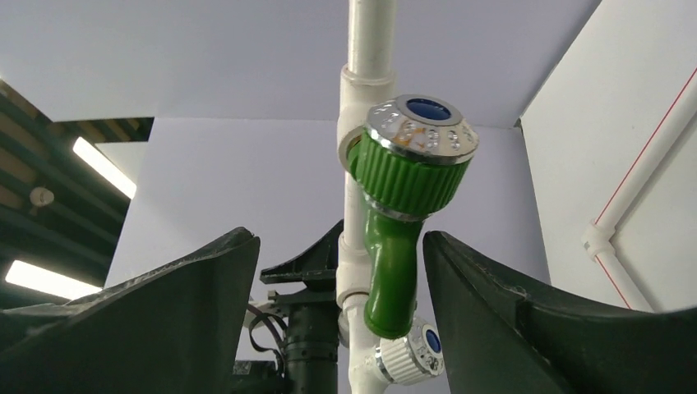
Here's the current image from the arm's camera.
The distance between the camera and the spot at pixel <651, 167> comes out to 17 inches.
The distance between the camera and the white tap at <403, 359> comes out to 9 inches.
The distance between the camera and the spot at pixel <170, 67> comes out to 30 inches.
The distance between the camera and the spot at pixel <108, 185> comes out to 97 inches.
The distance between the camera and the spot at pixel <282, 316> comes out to 16 inches.
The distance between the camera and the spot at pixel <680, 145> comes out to 16 inches.
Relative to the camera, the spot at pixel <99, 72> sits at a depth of 31 inches.
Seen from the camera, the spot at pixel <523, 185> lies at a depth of 33 inches.
